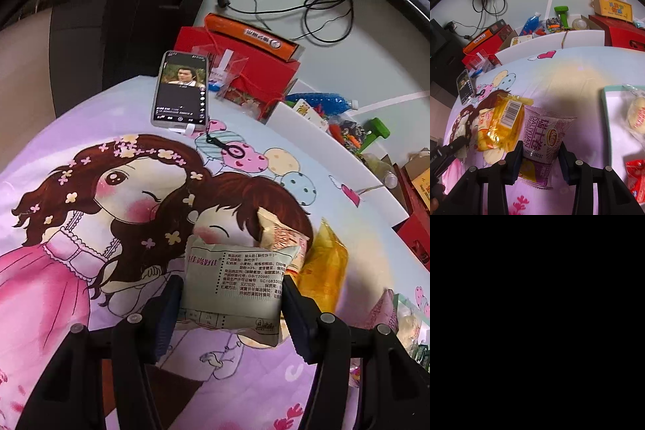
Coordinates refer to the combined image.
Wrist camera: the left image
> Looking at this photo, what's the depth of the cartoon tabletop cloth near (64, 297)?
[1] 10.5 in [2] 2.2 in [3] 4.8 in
[3]
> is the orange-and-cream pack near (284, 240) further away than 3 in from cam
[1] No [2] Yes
[2]
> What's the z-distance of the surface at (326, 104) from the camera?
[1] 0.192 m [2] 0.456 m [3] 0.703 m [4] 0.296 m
[2]
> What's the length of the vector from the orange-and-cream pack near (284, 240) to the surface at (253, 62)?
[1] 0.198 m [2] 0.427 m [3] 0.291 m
[2]
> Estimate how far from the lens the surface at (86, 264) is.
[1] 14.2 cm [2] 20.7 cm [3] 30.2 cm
[1]
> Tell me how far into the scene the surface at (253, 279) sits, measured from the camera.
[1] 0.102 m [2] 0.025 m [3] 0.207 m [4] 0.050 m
[1]
